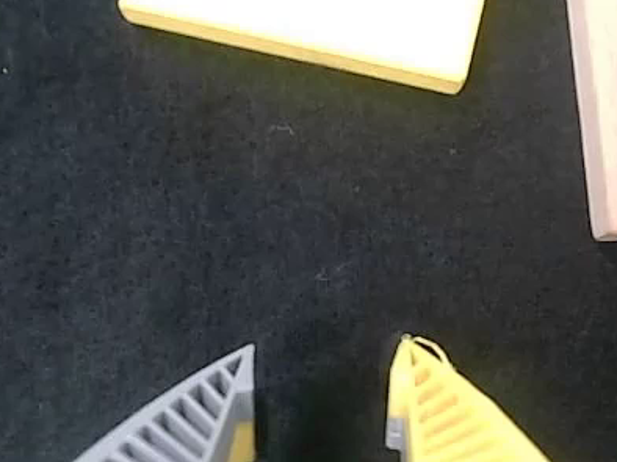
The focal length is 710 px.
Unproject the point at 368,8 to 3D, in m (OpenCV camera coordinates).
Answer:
(0.012, -0.043, 0.142)

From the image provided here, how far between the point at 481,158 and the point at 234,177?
49 mm

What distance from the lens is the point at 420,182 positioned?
0.458ft

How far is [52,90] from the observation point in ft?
0.47

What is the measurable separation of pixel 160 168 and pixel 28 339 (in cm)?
4.1

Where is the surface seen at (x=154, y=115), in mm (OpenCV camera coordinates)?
(-31, -23, 142)

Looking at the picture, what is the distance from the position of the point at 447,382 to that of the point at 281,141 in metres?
0.06

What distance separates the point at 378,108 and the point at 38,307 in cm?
7.7

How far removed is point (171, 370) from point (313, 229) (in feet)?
0.13

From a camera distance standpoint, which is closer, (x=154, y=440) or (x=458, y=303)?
(x=154, y=440)

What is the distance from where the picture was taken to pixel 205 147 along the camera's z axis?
14.1 cm

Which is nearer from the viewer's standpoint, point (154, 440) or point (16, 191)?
point (154, 440)

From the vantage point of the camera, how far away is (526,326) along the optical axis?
135mm

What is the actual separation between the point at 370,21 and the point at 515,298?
0.06 metres

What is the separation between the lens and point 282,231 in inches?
5.43

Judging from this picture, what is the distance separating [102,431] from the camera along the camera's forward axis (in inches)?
5.18

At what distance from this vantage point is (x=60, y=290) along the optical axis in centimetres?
13.6

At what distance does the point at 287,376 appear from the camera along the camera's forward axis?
0.438 feet

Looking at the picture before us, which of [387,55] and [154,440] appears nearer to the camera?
[154,440]

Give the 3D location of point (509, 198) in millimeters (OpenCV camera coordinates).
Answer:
(39, -6, 139)

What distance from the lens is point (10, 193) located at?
0.14 metres
